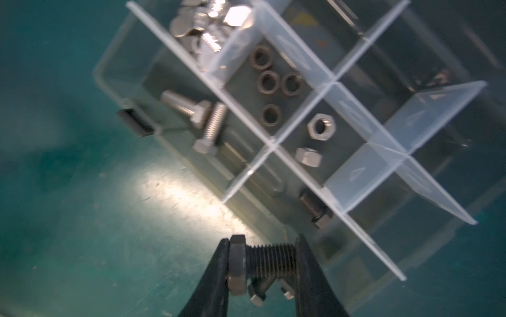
How wide is the silver nut at pixel (322,123) where the fingers would close on it (inches)? Round it. Reply in plain English.

About 1 inch.

Depth estimate for the silver nut at pixel (322,123), please. Use inches. Round it. Reply in plain English.

The silver nut at pixel (322,123) sits about 7 inches away.

